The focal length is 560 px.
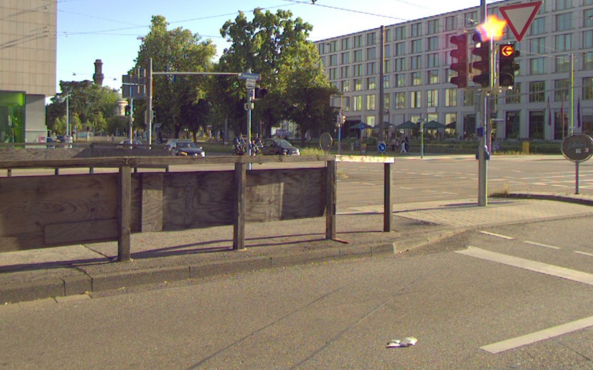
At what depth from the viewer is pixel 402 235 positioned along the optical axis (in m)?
7.75

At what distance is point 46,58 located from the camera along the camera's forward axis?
3642cm

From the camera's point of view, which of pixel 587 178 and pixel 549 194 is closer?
pixel 549 194

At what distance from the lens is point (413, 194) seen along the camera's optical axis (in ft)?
46.5

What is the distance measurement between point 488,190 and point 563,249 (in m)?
7.02

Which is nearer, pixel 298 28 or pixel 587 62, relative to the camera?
pixel 298 28

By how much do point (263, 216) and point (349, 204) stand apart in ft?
16.2

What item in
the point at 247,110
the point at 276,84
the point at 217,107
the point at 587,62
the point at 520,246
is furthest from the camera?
the point at 587,62

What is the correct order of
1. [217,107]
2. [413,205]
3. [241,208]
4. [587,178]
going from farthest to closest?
[217,107]
[587,178]
[413,205]
[241,208]

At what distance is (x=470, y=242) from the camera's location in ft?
26.3

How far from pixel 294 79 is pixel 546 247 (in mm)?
51210

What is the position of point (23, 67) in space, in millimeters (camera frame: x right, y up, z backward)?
(-18555, 7604, -35518)

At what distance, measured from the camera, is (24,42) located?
116 ft

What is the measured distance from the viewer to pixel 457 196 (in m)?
13.2

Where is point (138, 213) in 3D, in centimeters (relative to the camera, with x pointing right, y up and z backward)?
(-168, -30, -583)

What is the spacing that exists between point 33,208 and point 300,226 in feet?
13.2

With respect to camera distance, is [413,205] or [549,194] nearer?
[413,205]

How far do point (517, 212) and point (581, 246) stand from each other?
9.01ft

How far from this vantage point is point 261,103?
62664 millimetres

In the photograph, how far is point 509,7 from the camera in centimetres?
1144

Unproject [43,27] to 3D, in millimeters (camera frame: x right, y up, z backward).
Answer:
(-17492, 10415, -36084)

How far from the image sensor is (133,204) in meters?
5.77

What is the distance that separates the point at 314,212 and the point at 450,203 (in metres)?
4.98
